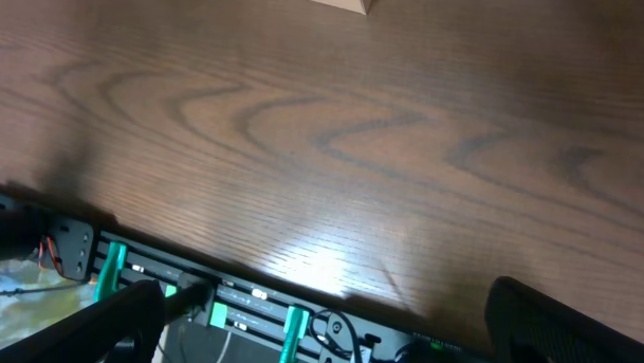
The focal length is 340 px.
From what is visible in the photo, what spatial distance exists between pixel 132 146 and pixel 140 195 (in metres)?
0.063

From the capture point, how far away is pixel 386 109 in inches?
13.83

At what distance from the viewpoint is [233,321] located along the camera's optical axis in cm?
37.9

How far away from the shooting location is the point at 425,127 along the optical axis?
0.341 meters

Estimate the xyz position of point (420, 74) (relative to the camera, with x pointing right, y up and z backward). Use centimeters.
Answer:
(9.9, 10.7, -34.3)

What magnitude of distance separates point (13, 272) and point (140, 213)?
168 mm

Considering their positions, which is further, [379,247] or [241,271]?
[241,271]

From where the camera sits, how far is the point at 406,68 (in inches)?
13.66

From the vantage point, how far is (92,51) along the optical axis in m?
0.451

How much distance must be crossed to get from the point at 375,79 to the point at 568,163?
0.195 meters

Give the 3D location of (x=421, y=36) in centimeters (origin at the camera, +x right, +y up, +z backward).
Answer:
(10.0, 14.6, -34.4)

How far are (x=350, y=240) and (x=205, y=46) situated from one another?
284 mm

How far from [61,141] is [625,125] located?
2.103 feet

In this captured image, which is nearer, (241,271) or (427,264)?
(427,264)

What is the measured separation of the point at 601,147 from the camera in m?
0.302

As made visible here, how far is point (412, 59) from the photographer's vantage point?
34.6 cm

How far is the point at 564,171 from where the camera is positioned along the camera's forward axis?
1.013 ft

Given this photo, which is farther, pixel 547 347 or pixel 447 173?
pixel 447 173

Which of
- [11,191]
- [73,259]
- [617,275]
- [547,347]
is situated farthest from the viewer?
[11,191]

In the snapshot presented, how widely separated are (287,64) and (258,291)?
25.0cm

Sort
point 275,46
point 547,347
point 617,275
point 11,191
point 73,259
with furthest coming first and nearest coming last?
point 11,191
point 73,259
point 275,46
point 617,275
point 547,347

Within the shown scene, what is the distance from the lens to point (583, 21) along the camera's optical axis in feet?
1.009

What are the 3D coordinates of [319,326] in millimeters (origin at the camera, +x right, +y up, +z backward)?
(-2, -144, -342)
